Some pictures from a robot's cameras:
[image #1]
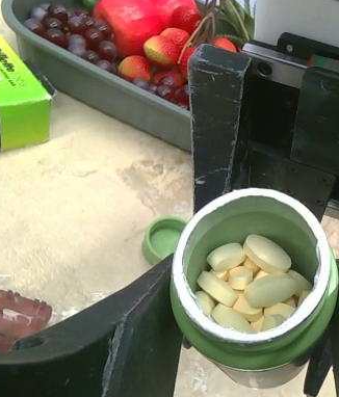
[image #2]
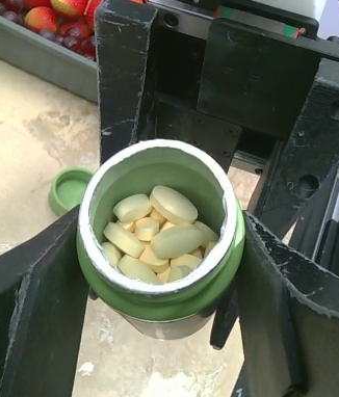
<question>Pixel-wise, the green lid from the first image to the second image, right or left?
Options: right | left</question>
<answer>left</answer>
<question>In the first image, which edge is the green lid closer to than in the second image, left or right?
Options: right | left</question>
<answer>right</answer>
